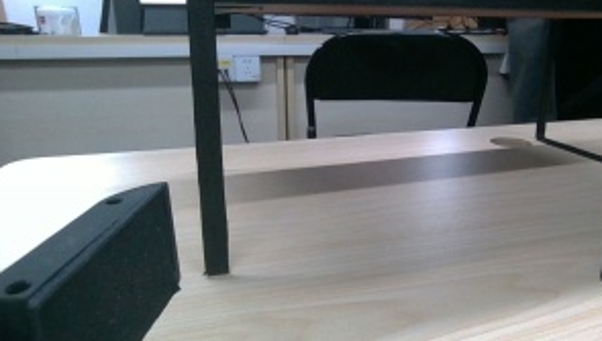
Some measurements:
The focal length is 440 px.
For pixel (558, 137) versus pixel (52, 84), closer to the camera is pixel (558, 137).
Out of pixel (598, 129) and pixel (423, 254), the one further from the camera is pixel (598, 129).
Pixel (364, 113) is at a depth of 159.7 centimeters.
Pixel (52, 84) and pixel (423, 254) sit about 138.3 centimeters from each other.
